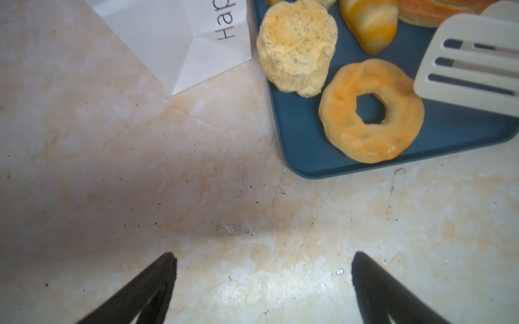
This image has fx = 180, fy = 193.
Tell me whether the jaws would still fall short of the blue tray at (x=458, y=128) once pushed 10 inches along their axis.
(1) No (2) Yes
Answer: (1)
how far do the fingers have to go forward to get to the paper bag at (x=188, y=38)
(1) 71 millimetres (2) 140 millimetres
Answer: (2)
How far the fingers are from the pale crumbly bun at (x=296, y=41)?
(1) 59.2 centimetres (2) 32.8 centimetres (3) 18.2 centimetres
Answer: (3)
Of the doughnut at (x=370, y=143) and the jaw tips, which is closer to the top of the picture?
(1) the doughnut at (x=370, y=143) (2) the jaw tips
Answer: (1)
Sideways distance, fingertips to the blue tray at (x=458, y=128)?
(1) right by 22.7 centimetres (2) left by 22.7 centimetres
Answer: (1)
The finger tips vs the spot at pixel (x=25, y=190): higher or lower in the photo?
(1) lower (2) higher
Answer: (1)
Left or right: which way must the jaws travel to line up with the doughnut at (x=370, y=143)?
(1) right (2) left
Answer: (1)
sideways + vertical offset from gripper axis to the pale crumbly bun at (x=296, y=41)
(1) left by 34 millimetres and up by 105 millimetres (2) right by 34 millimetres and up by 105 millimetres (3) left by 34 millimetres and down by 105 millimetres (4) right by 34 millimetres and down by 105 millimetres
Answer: (2)
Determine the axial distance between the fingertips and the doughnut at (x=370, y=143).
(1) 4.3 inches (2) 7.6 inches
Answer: (1)
